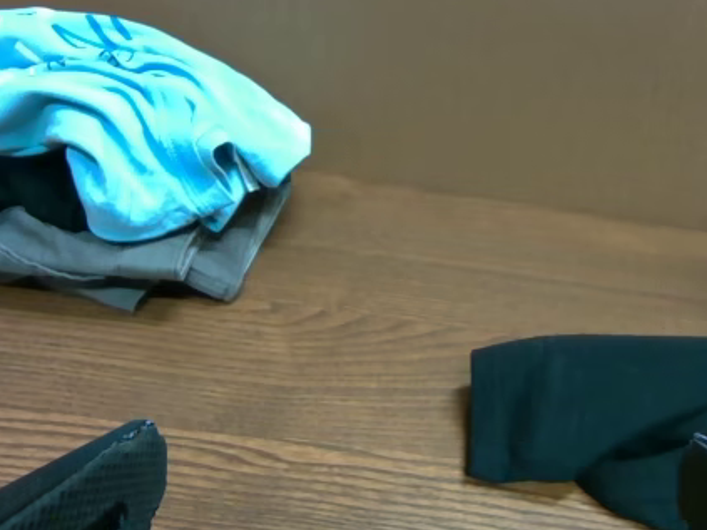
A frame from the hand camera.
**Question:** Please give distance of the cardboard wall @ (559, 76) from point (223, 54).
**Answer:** 33.8 cm.

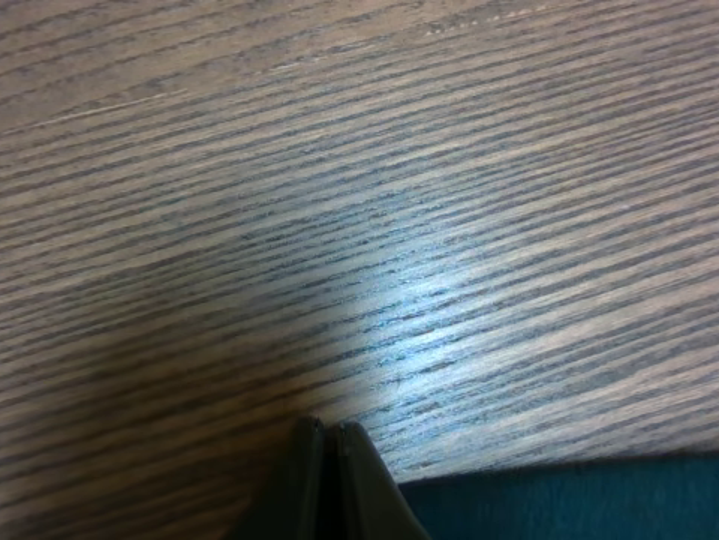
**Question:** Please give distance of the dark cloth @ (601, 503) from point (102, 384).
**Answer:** 10.6 cm.

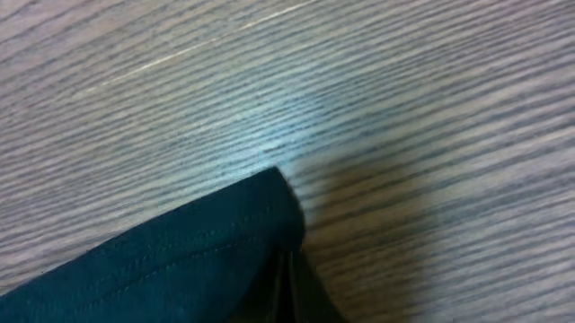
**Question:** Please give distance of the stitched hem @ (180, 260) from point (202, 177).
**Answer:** 3.1 cm.

